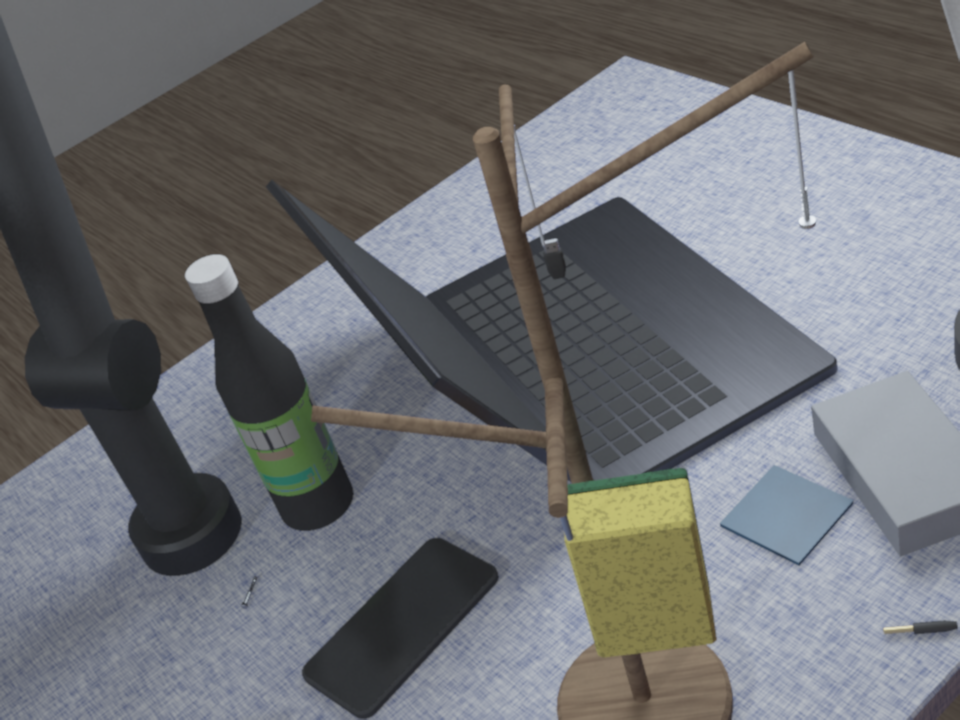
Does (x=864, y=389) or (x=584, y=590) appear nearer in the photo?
(x=584, y=590)

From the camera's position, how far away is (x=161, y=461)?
954mm

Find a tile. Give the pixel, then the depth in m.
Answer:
[786, 514], 0.901 m

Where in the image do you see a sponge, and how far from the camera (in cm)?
(640, 563), 59.4 cm

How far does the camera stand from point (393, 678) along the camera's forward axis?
0.872m

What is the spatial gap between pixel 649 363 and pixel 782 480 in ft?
0.519

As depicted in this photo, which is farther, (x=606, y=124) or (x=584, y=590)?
(x=606, y=124)

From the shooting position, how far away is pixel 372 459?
104.9cm

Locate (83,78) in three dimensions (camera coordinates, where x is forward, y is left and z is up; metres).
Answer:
(3.343, 1.000, 0.710)

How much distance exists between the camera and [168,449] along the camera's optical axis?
958 mm

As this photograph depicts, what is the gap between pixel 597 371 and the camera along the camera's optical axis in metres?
1.042

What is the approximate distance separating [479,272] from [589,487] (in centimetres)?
59.3

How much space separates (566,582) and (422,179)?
6.685 feet

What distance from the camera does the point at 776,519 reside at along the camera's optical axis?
35.41 inches

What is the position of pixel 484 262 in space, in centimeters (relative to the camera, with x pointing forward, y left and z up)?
(121.1, -0.4, 8.9)

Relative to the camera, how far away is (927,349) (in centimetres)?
99.1

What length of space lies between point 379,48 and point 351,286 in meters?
2.588

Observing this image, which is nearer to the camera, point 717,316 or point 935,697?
point 935,697

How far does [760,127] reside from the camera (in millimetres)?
1267
